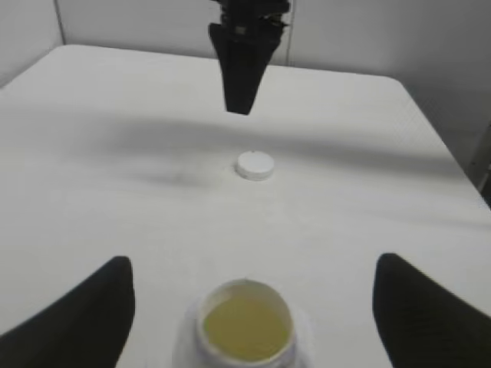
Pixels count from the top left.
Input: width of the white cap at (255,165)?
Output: 4.1 cm
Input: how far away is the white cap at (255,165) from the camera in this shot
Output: 41.7 cm
